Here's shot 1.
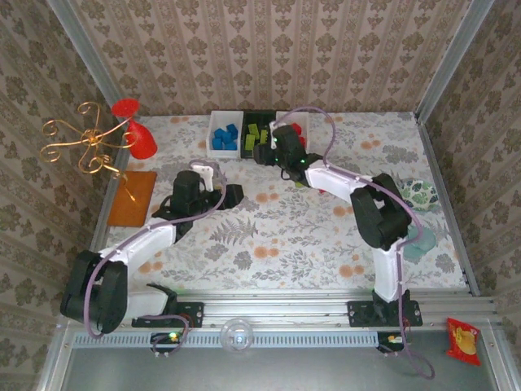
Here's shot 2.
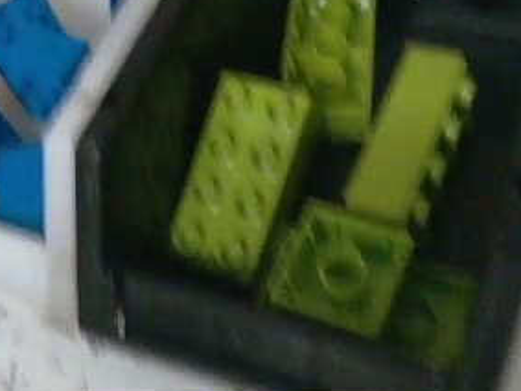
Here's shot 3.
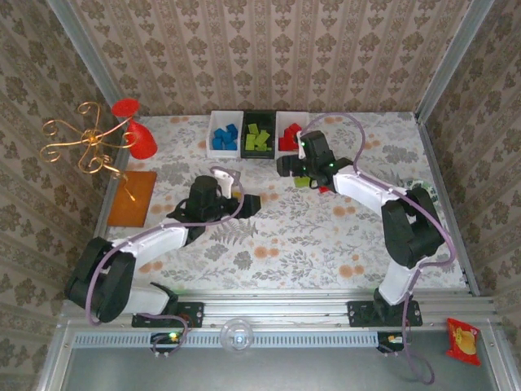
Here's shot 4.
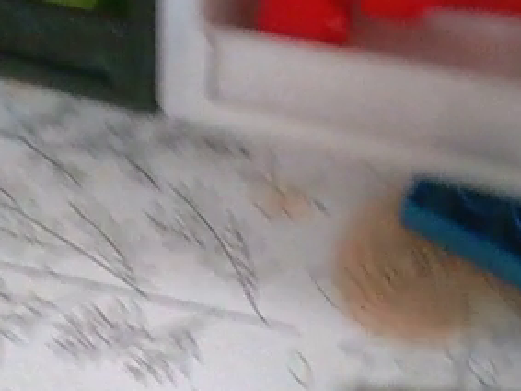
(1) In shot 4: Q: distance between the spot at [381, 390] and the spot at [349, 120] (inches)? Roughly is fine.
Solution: 3 in
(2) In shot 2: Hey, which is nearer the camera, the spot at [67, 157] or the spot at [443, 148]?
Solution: the spot at [67, 157]
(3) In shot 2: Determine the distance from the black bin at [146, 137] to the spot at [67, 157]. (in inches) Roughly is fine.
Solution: 1 in
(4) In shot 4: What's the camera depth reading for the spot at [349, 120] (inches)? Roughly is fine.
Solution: 8 in
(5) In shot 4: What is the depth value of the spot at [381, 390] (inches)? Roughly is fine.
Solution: 8 in
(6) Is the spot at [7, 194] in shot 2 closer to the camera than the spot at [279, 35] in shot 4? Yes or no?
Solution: no
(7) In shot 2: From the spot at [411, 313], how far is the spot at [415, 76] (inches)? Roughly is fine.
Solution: 3 in
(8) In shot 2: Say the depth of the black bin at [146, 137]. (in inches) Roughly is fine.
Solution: 8 in
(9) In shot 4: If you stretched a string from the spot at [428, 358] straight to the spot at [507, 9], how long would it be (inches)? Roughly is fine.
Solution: 4 in
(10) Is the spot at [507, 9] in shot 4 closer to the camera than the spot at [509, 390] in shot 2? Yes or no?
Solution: no
